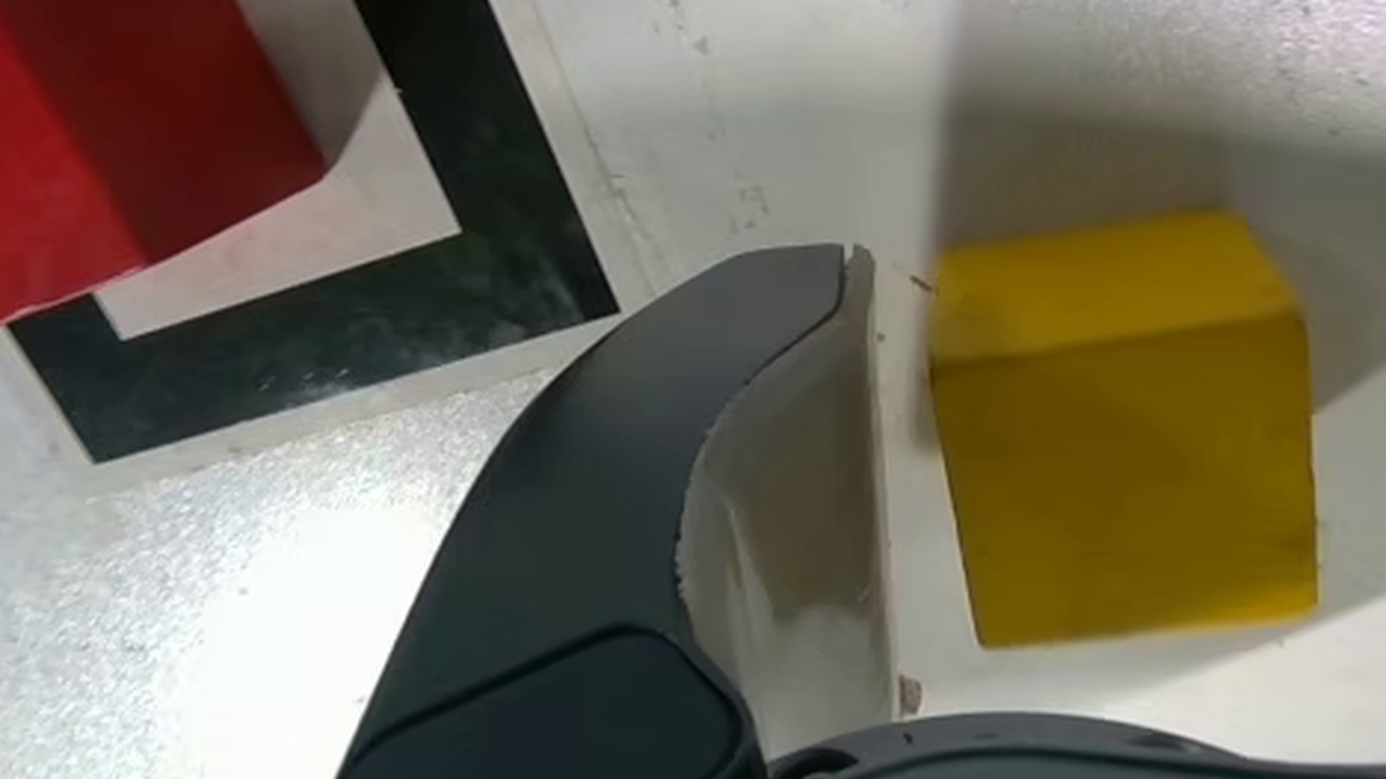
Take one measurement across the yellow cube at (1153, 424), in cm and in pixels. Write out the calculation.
Physical size ≈ 3.8 cm
Opposite edges: (944, 445), (1309, 409)
Size in the image = √((1309 − 944)² + (445 − 409)²) = 367 px
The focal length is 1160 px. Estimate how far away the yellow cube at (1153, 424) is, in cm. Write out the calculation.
Distance = focal length × physical size ÷ size in the image = 1160 × 3.8 ÷ 367 = 12.0 cm
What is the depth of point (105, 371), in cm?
18.0
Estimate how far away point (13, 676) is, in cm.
20.9
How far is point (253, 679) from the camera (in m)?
0.20
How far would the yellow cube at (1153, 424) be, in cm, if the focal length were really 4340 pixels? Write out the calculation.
Distance = focal length × physical size ÷ size in the image = 4340 × 3.8 ÷ 367 = 44.9 cm
